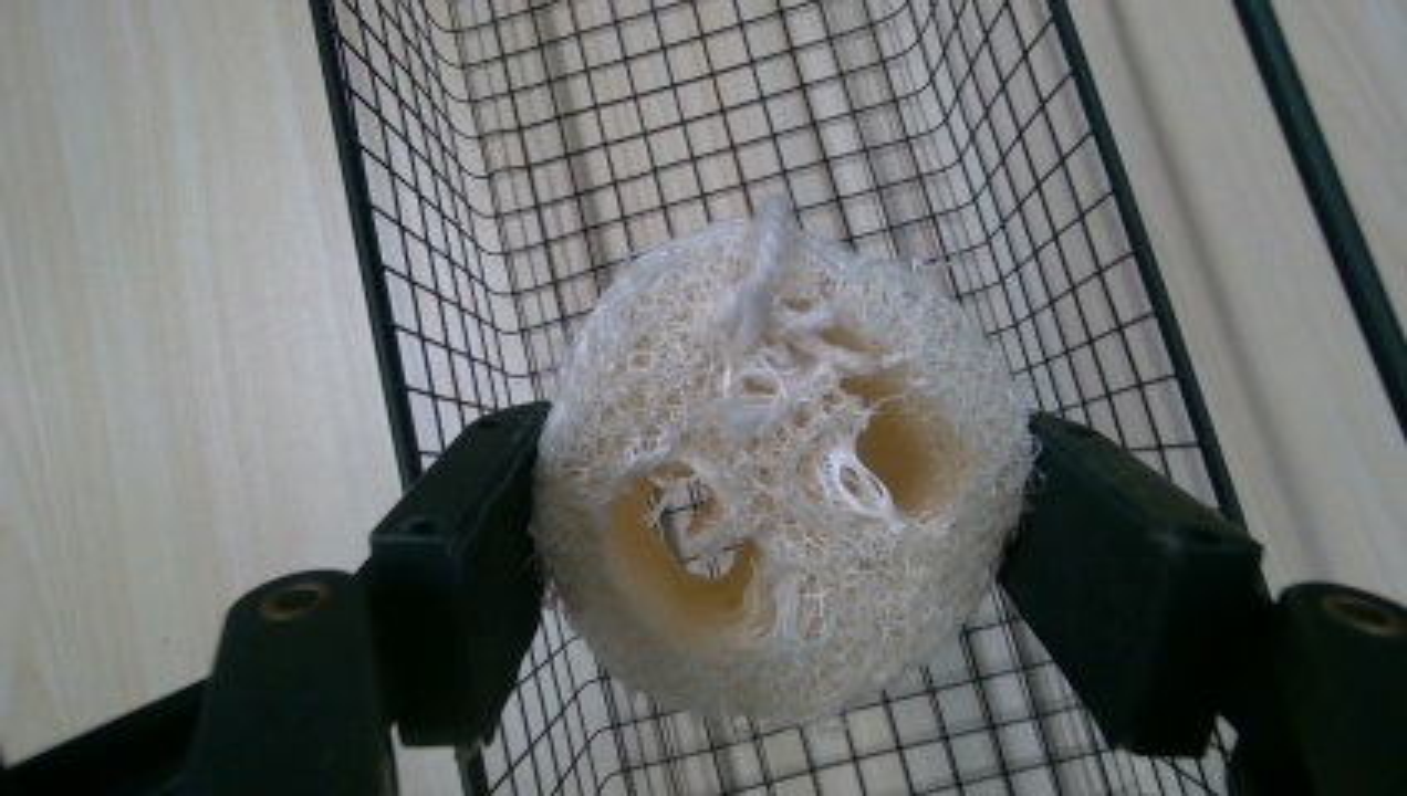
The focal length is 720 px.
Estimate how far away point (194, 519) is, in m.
0.223
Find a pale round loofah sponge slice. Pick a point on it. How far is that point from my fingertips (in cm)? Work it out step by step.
Where the fingertips would meet: pixel (759, 439), depth ≈ 11.2 cm
Pale round loofah sponge slice: pixel (788, 386), depth ≈ 7.2 cm
Ahead = object depth - fingertip depth = 7.2 - 11.2 = -4.0 cm
Right of the fingertips ≈ 0.0 cm
Down from the fingertips ≈ -0.8 cm
Total distance = √(ahead² + right² + down²) = √((-4.0)² + 0.0² + (-0.8)²) = 4.1 cm
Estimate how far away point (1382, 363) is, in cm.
20.4
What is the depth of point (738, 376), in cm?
7.1
